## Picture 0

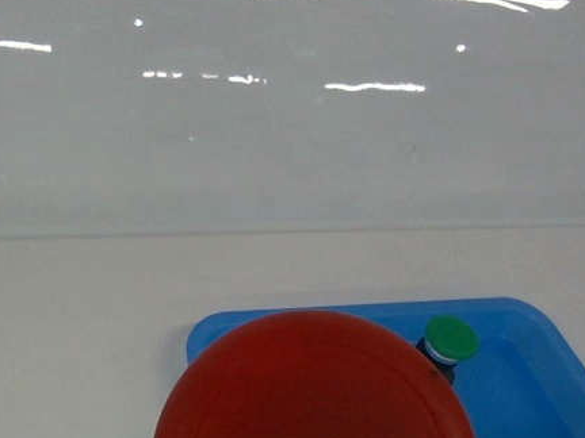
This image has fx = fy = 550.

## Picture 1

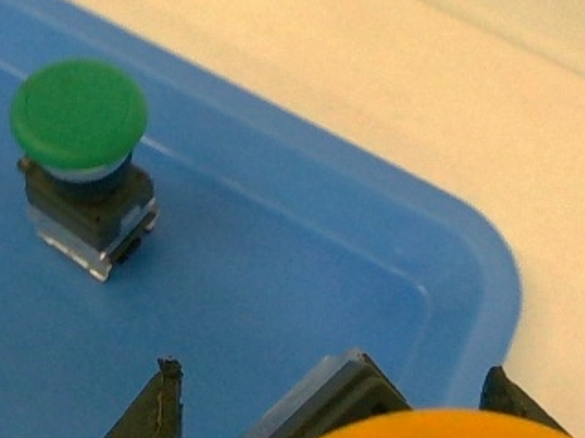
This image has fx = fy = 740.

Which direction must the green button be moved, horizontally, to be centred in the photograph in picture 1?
right
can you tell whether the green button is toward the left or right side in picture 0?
right
